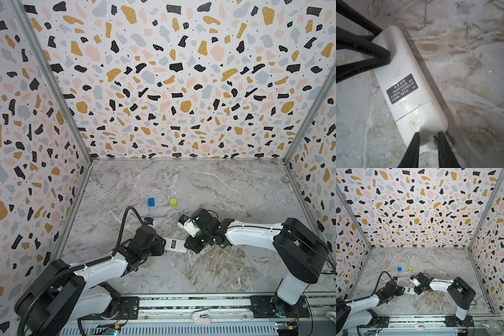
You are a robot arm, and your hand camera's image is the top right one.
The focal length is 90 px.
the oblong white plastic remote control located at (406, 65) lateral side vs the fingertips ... left
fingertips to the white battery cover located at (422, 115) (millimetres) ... 21
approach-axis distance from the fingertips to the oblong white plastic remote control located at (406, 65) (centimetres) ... 4.1
